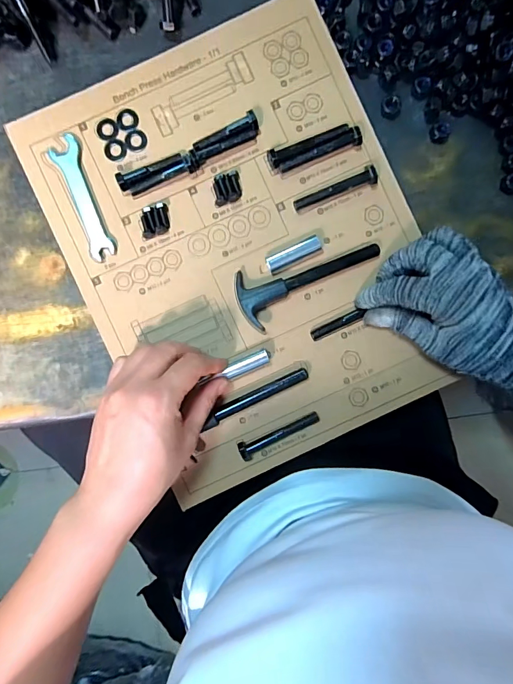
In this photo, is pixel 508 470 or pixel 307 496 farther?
pixel 508 470

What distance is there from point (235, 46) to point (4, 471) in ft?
3.841

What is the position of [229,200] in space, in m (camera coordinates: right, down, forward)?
(-0.024, -0.127, 0.367)

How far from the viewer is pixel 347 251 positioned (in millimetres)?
362

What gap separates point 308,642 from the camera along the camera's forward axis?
0.197m

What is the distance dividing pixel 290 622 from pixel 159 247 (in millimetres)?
306

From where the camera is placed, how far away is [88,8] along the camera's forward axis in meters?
0.373

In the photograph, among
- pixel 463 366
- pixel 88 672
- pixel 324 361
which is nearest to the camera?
pixel 463 366

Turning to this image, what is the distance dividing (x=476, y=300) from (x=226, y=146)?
24.6 cm

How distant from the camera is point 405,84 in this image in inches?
14.37

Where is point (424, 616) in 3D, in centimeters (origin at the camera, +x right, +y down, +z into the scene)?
(8.5, 13.8, 19.2)

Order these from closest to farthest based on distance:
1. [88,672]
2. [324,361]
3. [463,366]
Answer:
[463,366]
[324,361]
[88,672]

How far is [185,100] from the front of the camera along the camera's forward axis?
37.2 cm

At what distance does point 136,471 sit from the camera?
0.910 ft

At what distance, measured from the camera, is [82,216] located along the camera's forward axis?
1.209 feet

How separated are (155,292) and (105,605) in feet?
3.507

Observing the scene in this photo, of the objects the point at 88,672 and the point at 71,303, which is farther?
the point at 88,672

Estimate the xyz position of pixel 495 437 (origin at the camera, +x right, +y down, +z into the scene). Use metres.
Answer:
(0.655, 0.262, 1.063)

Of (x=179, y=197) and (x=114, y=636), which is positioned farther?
(x=114, y=636)

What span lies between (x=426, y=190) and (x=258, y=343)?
206 millimetres

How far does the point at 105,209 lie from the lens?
0.370 meters

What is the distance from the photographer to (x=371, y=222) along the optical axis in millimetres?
363

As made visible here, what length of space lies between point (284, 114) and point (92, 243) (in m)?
0.209
